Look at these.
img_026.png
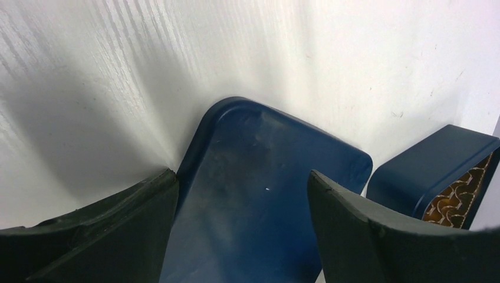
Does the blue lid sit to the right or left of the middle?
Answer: right
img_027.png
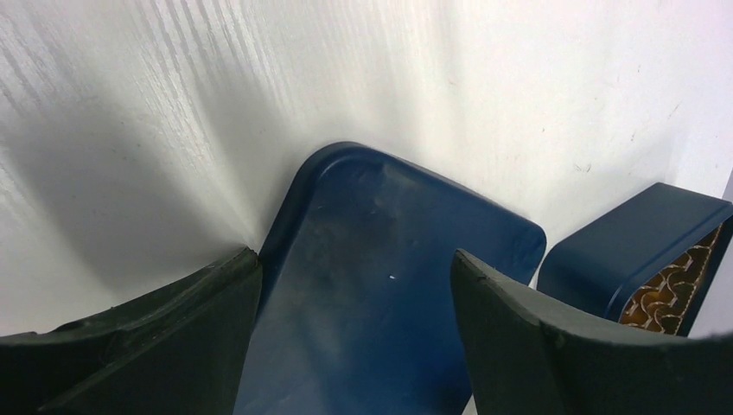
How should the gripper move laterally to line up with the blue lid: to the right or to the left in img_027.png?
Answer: right
